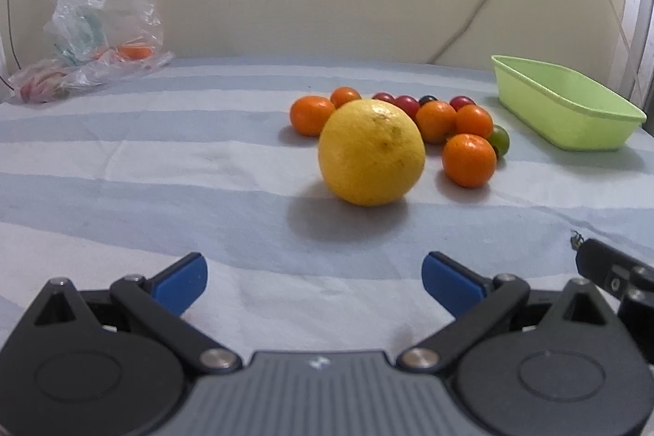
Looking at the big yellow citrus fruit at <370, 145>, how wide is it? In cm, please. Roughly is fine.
6 cm
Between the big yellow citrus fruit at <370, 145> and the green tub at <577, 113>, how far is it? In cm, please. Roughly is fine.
22 cm
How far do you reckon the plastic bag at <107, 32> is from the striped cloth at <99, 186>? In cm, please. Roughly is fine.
35 cm
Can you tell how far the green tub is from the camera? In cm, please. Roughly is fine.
24 cm
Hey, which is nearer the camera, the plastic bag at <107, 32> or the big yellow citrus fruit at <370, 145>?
the big yellow citrus fruit
